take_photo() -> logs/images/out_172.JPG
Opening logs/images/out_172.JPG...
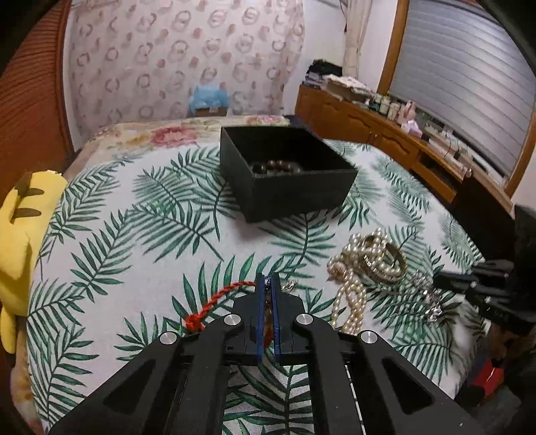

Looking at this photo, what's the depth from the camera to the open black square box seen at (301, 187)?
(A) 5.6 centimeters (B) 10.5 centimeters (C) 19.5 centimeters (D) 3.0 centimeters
(C)

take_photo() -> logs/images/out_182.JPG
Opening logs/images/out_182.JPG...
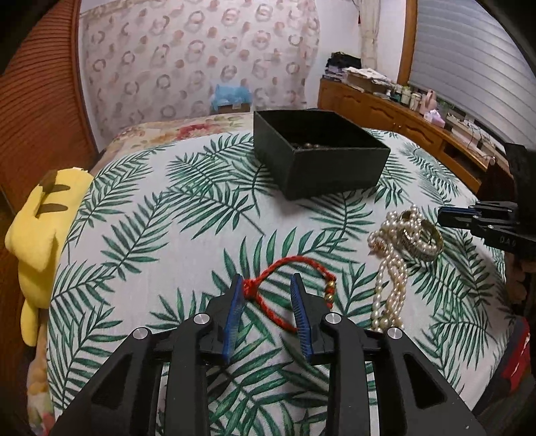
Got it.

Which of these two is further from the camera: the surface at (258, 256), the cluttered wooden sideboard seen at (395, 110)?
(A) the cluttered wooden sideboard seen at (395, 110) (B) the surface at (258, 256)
(A)

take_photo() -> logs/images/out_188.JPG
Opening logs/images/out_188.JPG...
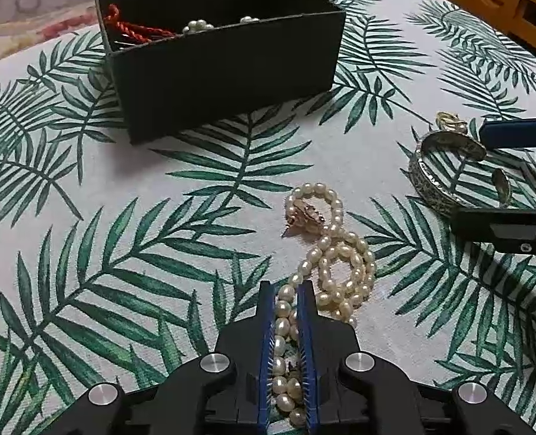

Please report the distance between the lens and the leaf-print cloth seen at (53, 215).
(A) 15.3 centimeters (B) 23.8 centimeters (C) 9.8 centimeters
(A)

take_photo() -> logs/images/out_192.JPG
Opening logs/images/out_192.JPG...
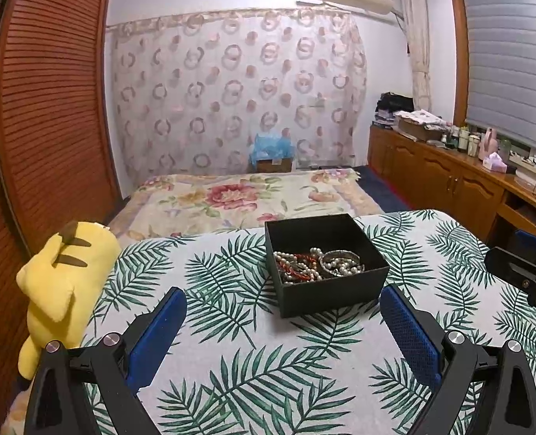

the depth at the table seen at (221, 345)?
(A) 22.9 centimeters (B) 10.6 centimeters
(A)

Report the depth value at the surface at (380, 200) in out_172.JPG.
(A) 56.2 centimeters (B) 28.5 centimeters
(B)

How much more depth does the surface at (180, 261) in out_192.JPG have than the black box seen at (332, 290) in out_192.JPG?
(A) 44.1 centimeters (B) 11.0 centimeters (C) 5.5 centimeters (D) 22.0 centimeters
(B)

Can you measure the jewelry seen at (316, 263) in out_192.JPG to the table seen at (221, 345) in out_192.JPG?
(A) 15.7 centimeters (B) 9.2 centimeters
(A)

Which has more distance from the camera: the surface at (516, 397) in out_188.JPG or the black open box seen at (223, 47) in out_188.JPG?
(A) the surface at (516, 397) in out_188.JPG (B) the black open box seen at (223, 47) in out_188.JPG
(B)

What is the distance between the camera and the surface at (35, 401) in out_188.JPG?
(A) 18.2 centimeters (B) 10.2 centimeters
(B)

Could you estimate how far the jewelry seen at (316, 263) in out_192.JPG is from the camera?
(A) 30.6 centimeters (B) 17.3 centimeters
(A)

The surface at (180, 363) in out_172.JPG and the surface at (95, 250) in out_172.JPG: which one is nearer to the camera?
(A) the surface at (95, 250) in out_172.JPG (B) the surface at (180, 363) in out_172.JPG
(B)

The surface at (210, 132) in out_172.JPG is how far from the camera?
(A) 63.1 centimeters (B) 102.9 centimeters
(B)

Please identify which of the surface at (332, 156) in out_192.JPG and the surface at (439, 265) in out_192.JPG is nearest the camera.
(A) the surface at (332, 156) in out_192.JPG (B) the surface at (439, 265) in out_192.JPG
(B)

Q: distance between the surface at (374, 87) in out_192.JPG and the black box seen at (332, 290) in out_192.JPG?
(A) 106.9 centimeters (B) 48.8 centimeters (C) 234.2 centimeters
(C)

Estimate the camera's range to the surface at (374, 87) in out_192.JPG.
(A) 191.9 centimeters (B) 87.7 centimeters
(A)

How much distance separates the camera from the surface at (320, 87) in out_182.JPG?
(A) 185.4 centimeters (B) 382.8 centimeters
(A)

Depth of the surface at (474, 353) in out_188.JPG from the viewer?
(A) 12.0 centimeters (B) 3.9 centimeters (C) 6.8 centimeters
(A)

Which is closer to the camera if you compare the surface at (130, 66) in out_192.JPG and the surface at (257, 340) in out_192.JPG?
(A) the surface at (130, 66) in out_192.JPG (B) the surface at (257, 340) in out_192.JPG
(B)

